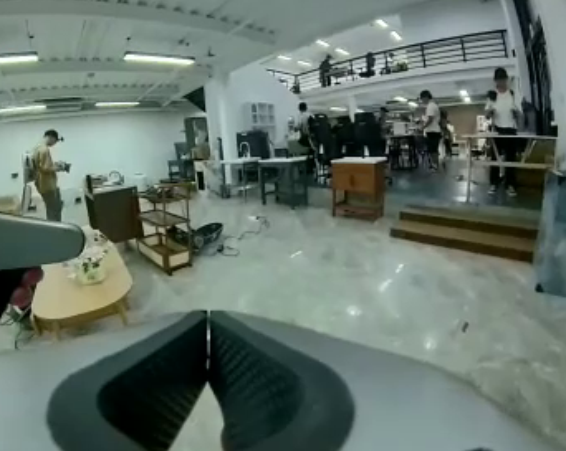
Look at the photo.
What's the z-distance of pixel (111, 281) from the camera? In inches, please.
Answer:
40.4 in.
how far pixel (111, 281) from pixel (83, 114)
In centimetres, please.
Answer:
510.1 cm.
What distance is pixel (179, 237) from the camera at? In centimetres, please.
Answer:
222.0 cm.
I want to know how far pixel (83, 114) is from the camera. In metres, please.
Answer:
3.850 m.
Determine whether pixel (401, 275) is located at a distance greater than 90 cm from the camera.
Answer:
Yes.
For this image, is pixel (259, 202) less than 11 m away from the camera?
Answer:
Yes.
